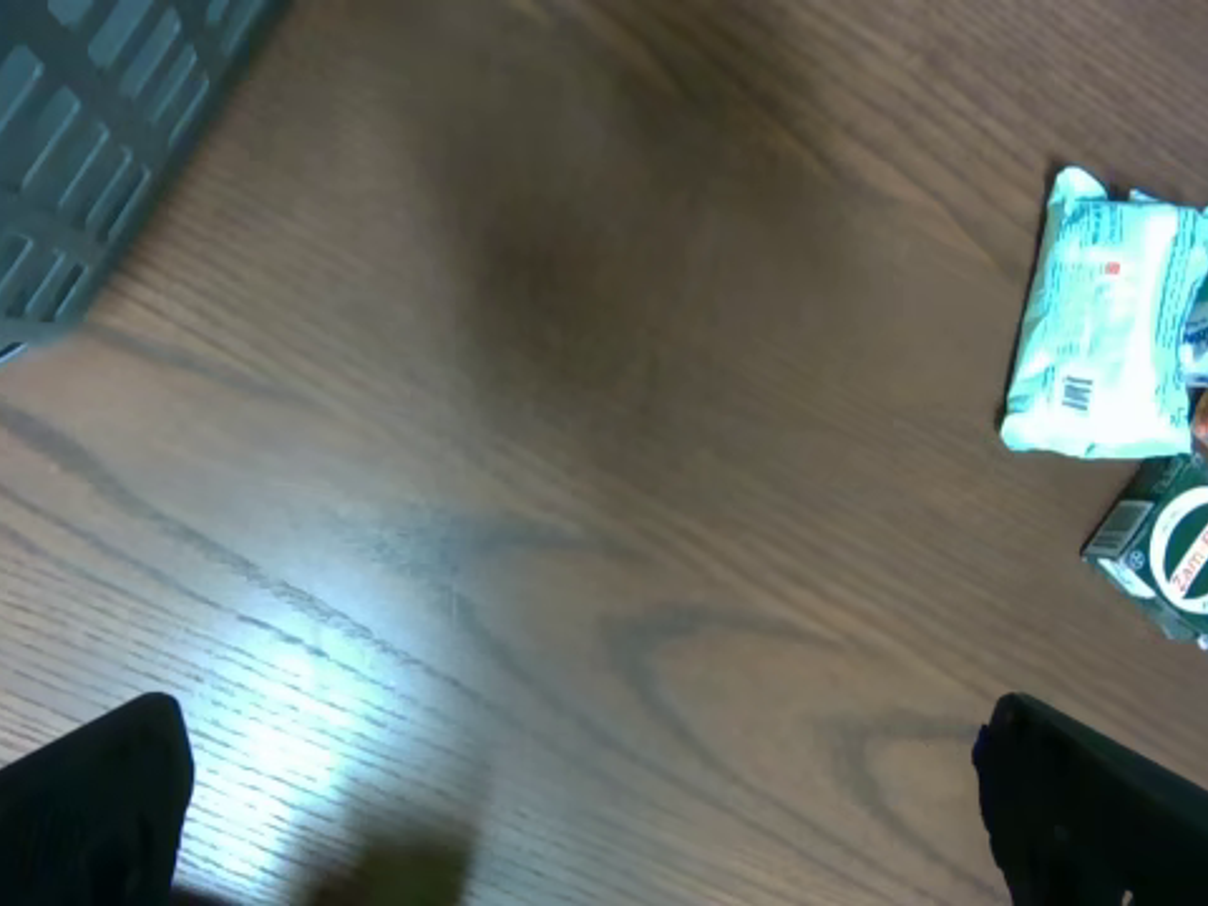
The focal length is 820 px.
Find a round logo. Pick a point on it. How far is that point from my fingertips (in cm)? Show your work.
Where the fingertips would meet: pixel (570, 744), depth: about 9.5 cm
Round logo: pixel (1206, 532), depth: about 35.7 cm
Ahead = object depth - fingertip depth = 35.7 - 9.5 = 26.2 cm
Right of the fingertips: about 27.8 cm
Down from the fingertips: about 0.0 cm
Straight-line distance = sqrt(ahead^2 + right^2 + down^2) = sqrt(26.2^2 + 27.8^2 + 0.0^2) = 38.2 cm
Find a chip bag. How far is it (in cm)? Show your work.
Pixel: (1101, 406)
Edge pixels: (1092, 455), (1138, 197)
Size in the image = sqrt((1138 - 1092)^2 + (455 - 197)^2) = 262 px
Real size: about 11.0 cm
Depth = focal length * real size / size in the image = 820 * 11.0 / 262 = 34.4 cm
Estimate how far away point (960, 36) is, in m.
0.361
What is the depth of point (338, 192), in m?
0.322
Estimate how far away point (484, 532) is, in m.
0.333
